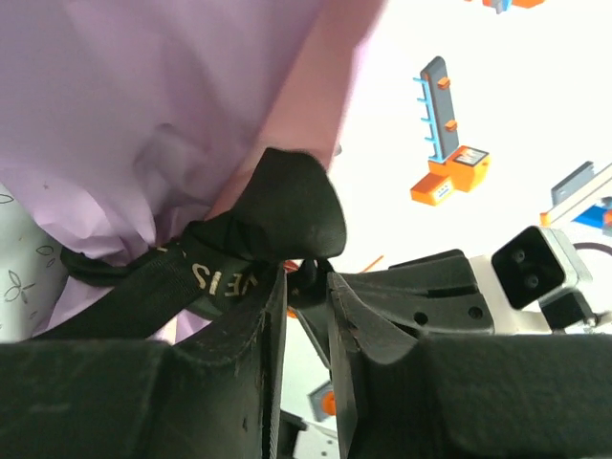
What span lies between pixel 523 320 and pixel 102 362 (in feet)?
0.80

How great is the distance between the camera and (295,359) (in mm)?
817

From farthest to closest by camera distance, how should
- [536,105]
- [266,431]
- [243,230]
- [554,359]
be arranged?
[536,105], [243,230], [266,431], [554,359]

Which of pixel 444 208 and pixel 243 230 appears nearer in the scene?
pixel 243 230

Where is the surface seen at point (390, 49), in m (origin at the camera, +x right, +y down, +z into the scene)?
(0.149, -0.304, 0.626)

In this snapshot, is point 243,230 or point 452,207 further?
point 452,207

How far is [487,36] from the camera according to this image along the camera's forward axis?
60.1 centimetres

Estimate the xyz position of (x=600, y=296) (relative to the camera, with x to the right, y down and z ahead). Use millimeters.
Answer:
(172, 38, 214)

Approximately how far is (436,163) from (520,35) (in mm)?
233

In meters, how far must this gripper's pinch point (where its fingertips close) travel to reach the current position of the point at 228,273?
0.03

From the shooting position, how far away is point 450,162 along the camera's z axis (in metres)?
0.66

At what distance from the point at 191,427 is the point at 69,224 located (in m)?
0.12

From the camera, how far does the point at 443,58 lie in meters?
0.62

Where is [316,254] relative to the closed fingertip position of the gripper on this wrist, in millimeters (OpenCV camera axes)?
(4, -10, -9)

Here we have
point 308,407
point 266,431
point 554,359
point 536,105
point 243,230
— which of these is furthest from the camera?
point 308,407

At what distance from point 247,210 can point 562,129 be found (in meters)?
0.68

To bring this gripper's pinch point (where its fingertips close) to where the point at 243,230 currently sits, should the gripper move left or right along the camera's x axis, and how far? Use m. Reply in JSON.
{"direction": "left", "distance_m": 0.025}

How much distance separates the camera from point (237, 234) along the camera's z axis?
5.91 inches

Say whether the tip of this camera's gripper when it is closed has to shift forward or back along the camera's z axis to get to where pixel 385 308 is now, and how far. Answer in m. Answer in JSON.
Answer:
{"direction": "forward", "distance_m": 0.054}

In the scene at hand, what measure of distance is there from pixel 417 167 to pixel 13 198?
630mm

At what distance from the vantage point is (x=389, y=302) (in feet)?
0.67

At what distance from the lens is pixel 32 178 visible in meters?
0.13

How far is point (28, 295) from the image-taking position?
160 mm

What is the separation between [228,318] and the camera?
94mm

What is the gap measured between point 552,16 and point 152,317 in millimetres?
725

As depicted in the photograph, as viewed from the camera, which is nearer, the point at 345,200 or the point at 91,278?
the point at 91,278

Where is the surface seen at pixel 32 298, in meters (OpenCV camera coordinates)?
(-0.119, 0.030, 0.163)
